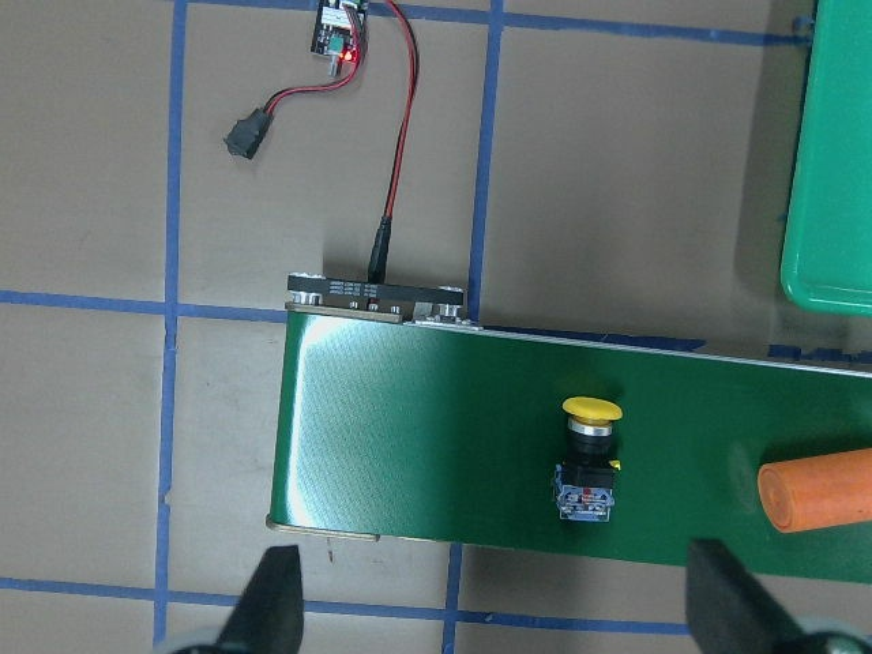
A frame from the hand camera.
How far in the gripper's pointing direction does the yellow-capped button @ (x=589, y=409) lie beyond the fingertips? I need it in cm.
The yellow-capped button @ (x=589, y=409): 26.3 cm.

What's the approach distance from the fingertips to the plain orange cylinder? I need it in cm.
24.9 cm or so.

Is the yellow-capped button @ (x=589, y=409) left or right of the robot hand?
That's right.

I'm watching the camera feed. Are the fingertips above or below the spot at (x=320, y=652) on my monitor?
In the picture, the fingertips are above the spot at (x=320, y=652).

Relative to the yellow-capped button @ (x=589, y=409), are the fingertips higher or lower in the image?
The fingertips are lower in the image.

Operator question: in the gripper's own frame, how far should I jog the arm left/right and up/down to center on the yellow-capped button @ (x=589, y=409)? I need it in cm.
It's 8.6 cm to the right and 2.6 cm down in the gripper's frame.

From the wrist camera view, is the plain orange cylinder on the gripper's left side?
Nope

